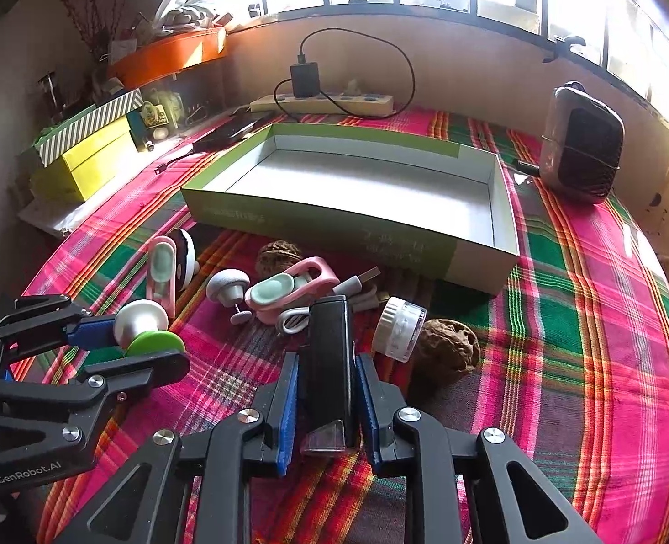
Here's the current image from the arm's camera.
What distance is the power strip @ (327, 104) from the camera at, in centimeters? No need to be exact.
41
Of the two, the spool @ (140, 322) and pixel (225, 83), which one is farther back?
pixel (225, 83)
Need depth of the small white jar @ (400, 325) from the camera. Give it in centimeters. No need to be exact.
12
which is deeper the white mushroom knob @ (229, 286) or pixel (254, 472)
white mushroom knob @ (229, 286)
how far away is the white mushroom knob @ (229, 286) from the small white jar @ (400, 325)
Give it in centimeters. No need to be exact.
9
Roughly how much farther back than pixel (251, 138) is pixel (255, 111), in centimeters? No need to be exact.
19
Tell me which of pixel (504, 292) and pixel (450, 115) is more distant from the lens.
pixel (450, 115)
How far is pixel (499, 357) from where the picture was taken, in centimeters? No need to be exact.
13
